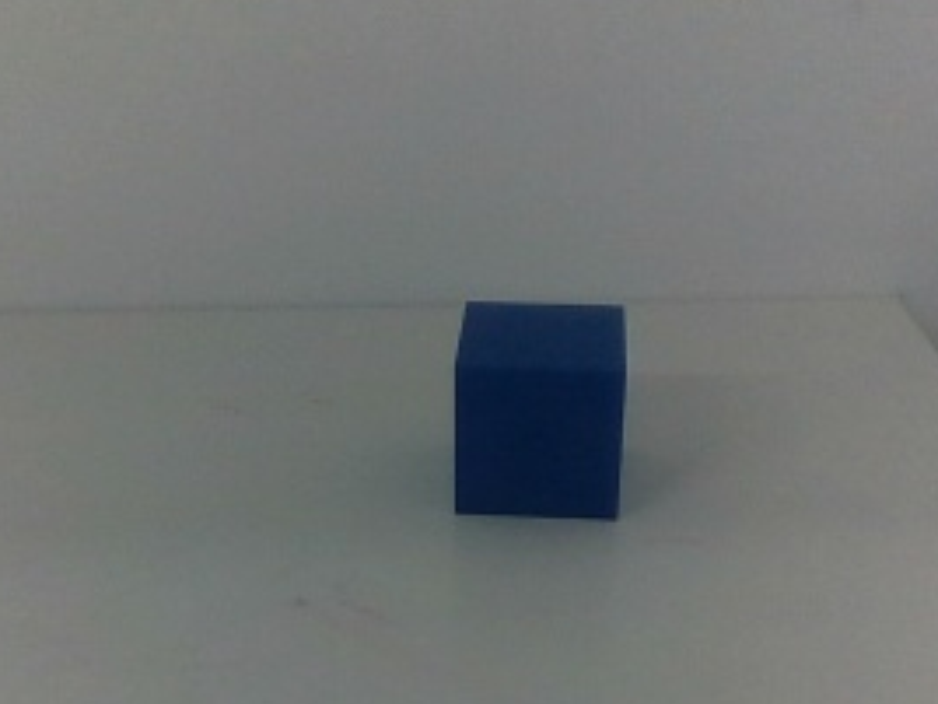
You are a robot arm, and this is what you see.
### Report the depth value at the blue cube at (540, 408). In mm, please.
467 mm.

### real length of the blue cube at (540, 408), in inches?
2.8 in.

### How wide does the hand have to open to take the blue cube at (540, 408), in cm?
4.9 cm.

